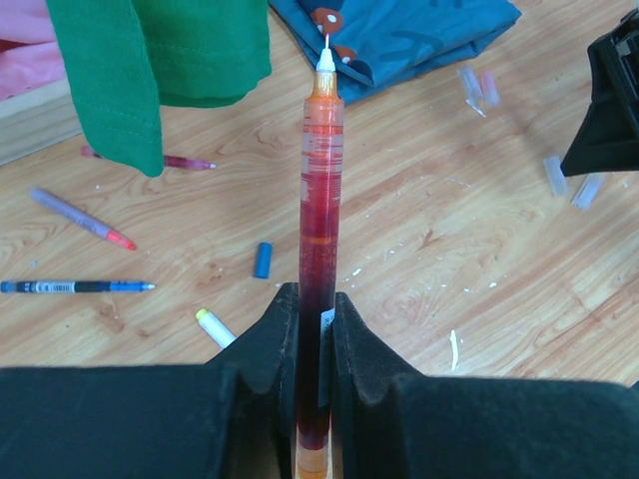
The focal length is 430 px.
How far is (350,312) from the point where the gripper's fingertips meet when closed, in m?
0.036

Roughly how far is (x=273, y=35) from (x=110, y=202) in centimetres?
23.7

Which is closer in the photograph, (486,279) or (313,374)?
(313,374)

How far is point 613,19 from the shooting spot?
1.663ft

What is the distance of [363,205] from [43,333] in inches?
11.40

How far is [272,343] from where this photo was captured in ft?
0.300

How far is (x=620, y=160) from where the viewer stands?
33.5cm

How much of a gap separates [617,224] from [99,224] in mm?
484

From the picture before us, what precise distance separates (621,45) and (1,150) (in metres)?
0.480

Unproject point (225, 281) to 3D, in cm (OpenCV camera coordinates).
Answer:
(-8.0, 3.6, 36.8)

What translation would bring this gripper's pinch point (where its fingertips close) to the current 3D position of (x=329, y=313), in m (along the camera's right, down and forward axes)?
(0.003, -0.001, -0.038)

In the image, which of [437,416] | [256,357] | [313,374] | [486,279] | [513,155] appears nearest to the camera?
[437,416]

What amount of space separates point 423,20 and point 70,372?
45.9cm

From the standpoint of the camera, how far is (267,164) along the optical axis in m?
0.405

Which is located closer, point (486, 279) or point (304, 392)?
point (304, 392)

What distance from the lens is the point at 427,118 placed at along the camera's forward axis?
0.438 meters

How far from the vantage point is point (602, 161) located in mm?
347

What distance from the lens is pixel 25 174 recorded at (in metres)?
0.379

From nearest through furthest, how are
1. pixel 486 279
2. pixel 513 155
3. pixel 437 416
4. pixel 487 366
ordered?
pixel 437 416, pixel 487 366, pixel 486 279, pixel 513 155

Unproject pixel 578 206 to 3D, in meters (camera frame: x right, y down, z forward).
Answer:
(0.255, -0.033, 0.422)

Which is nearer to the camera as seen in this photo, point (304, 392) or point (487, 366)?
point (304, 392)

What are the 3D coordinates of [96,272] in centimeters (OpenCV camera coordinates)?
(-18.7, 2.8, 35.9)

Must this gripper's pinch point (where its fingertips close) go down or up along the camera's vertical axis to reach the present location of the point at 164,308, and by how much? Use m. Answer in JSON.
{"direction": "down", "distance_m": 0.038}

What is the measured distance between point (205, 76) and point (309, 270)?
0.114 meters

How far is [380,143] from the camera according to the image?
0.424 meters

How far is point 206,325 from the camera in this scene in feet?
1.143

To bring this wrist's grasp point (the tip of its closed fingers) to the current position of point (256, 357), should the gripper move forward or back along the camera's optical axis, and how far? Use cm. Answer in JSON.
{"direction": "back", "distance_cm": 6.6}
